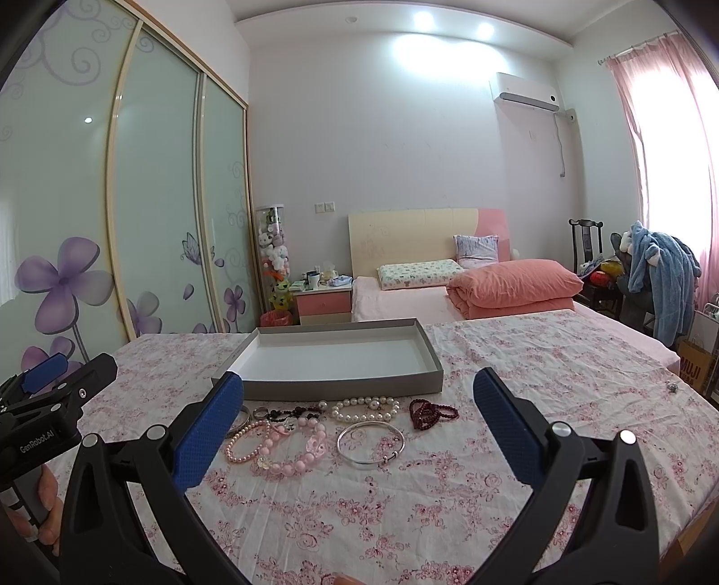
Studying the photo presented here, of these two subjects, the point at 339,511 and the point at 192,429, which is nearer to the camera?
the point at 192,429

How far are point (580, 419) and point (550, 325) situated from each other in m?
0.317

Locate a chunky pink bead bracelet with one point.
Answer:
(297, 452)

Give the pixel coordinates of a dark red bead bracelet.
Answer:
(429, 412)

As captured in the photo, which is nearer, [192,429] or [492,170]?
[192,429]

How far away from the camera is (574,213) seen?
7.669ft

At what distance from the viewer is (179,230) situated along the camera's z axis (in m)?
1.328

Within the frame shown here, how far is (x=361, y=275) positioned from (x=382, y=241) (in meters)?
0.342

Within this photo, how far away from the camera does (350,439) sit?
10.85 inches

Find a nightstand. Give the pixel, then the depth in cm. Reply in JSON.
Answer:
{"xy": [324, 304], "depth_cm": 219.9}

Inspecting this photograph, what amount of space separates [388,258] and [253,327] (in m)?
1.328

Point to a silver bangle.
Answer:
(371, 444)

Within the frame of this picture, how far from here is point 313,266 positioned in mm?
2497

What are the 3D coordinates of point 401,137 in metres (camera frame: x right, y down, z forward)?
(0.383, -1.408, 2.226)

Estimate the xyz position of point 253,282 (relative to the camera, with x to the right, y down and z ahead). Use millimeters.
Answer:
(-948, -83, 2376)

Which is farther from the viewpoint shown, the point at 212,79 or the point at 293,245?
the point at 293,245

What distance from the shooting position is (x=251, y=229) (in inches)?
92.22

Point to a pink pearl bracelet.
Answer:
(245, 446)

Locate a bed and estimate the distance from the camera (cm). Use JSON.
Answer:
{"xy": [401, 301], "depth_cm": 173.9}

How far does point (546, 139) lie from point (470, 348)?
306.1cm

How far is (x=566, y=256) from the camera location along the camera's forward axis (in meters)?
2.447

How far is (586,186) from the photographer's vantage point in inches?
83.49

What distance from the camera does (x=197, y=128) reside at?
4.482 ft
